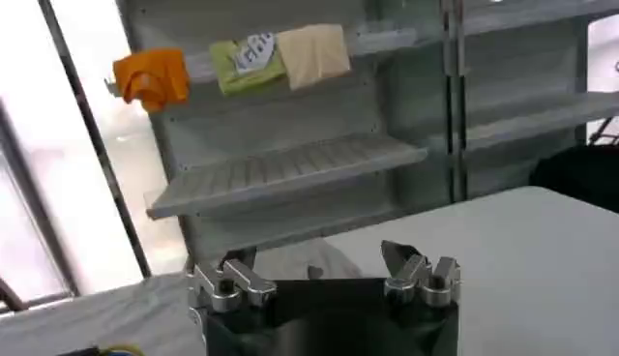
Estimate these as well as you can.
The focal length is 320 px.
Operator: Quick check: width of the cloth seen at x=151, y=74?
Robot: About 7.2 inches.
